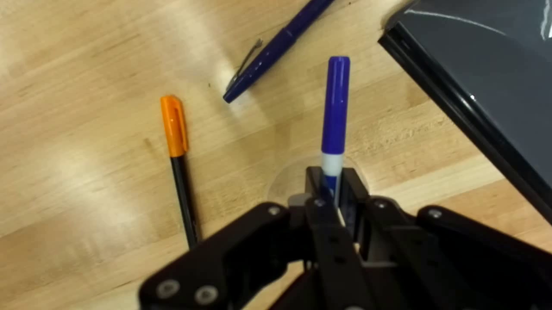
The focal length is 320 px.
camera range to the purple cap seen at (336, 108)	15.4 cm
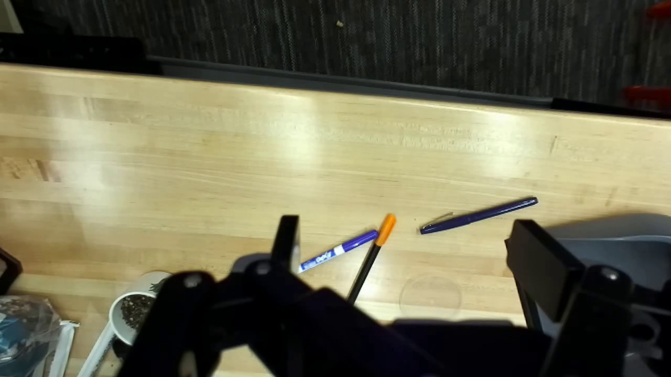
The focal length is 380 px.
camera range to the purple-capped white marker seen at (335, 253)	47.1 cm
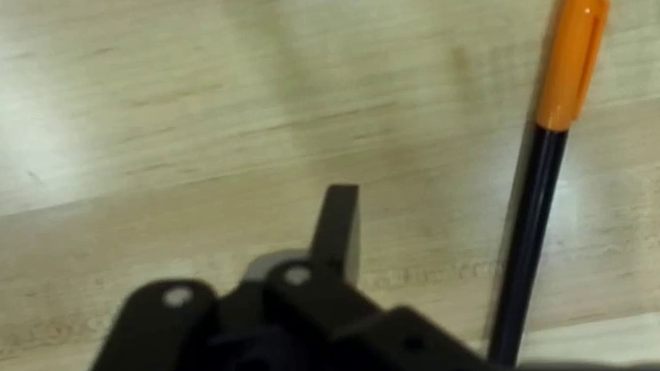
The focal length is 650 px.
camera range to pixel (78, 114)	20.2 cm
